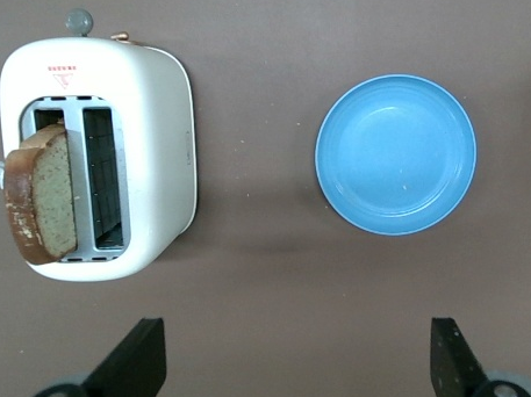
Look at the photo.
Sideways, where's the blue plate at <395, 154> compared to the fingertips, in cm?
9.4 centimetres right.
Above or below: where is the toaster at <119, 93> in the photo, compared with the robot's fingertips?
Above.
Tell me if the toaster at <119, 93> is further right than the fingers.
No.
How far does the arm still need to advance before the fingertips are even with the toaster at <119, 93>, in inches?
Around 9.3 inches.
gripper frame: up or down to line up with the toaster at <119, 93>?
Up.
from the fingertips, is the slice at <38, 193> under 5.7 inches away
No.
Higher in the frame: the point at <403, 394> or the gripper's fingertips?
The gripper's fingertips.
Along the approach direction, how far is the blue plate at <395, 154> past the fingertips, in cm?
Around 40.8 centimetres.
